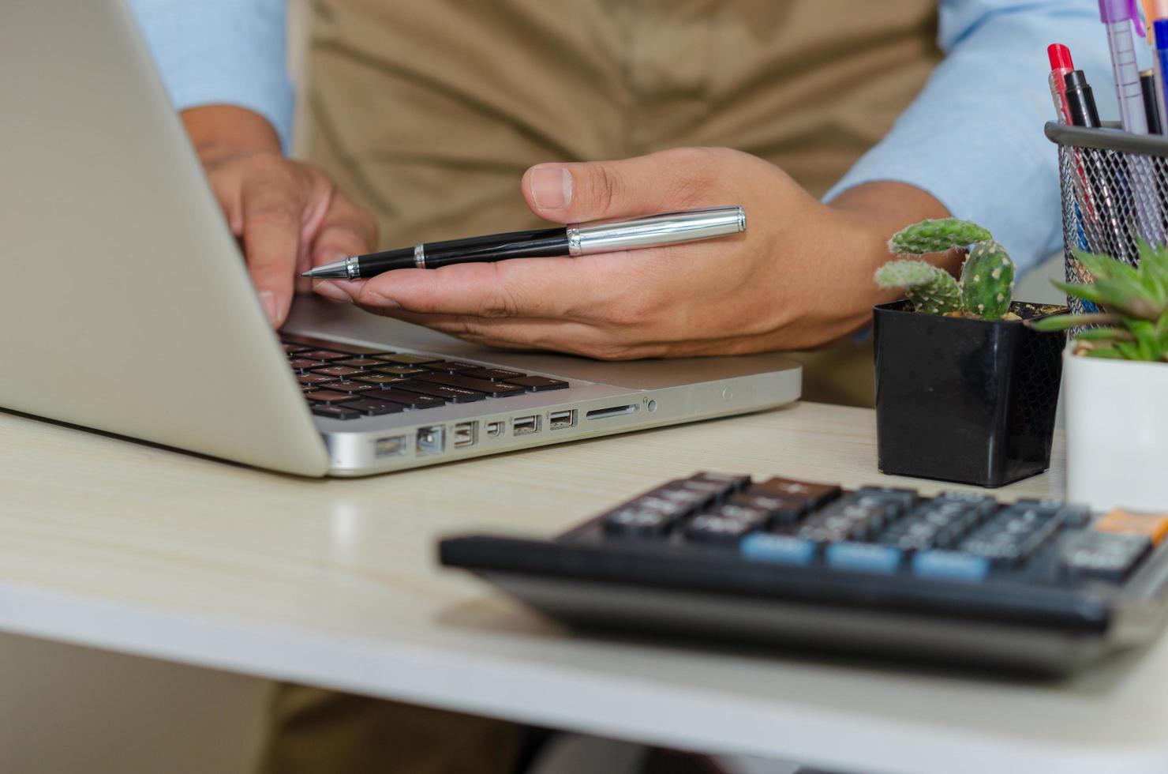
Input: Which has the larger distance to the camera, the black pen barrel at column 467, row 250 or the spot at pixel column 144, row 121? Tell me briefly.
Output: The black pen barrel at column 467, row 250 is further away.
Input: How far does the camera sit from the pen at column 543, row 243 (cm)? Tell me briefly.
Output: About 67.1cm from the camera.
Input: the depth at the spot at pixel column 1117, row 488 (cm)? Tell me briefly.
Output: It's roughly 54.2cm from the lens.
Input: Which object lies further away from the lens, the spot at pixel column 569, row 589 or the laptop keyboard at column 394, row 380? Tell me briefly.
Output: The laptop keyboard at column 394, row 380 is farther.
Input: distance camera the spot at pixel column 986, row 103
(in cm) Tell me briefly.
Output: Estimated at 83.0cm.
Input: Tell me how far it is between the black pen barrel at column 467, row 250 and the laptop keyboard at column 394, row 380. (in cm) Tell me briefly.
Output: The distance is about 6.2cm.
